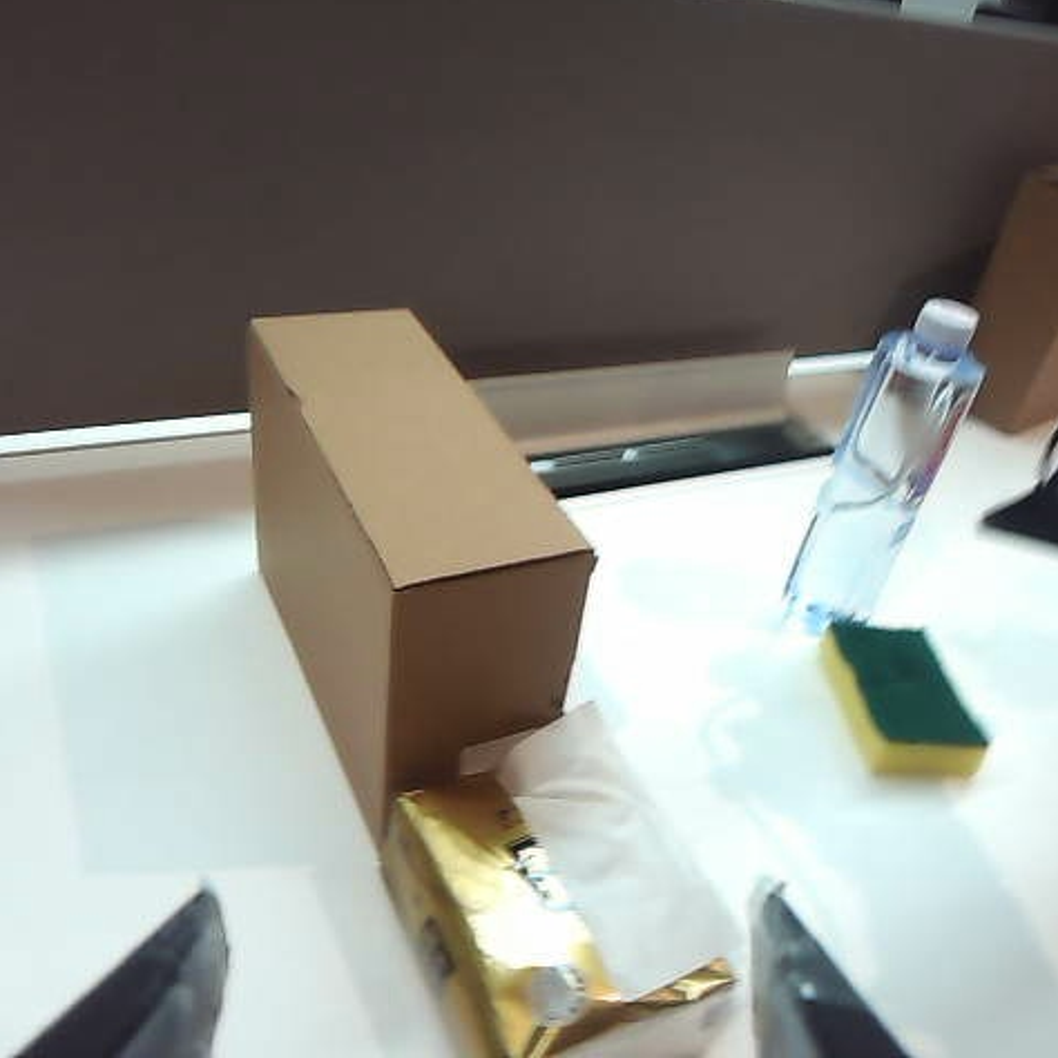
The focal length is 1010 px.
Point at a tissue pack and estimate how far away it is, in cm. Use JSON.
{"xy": [510, 956], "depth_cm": 39.6}
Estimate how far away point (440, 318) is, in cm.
77.3
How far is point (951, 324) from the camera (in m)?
0.57
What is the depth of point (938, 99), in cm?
87.5
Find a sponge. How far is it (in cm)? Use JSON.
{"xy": [911, 724], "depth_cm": 59.2}
